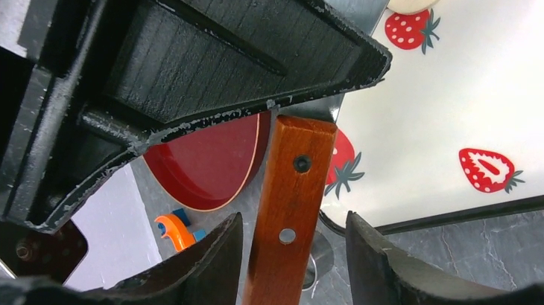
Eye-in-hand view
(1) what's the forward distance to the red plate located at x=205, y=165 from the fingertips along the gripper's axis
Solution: 0.224 meters
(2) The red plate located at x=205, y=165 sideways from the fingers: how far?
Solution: left: 0.130 meters
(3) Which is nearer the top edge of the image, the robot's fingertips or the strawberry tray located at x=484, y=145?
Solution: the strawberry tray located at x=484, y=145
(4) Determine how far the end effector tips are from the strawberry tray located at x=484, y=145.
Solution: 0.164 meters
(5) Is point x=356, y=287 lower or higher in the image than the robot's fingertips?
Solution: lower
